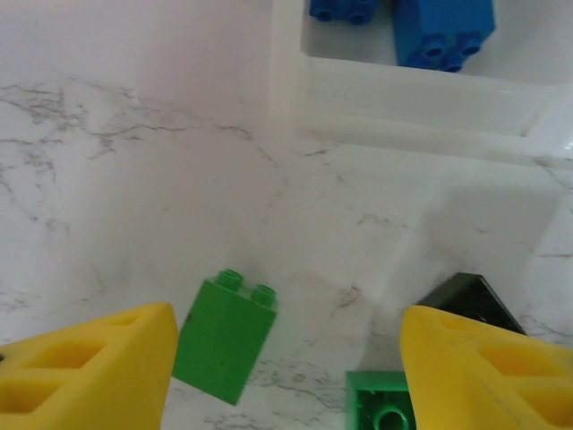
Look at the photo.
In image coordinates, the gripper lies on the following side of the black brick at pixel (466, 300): left.
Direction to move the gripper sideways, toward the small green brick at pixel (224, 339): left.
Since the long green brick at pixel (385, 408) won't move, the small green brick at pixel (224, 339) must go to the right in the image to meet it.
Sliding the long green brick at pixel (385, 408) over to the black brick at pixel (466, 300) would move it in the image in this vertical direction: up.
